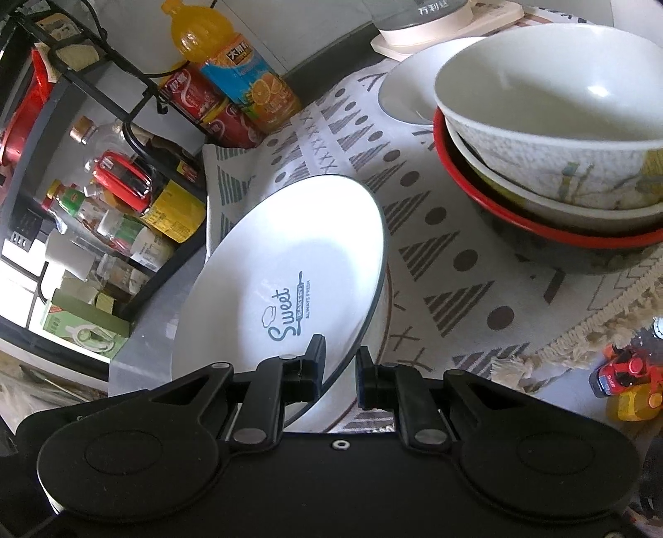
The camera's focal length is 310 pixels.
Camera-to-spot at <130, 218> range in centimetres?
38.0 centimetres
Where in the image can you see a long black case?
not in this picture
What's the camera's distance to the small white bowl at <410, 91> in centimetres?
28.5 centimetres
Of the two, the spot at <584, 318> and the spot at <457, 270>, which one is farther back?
the spot at <457, 270>
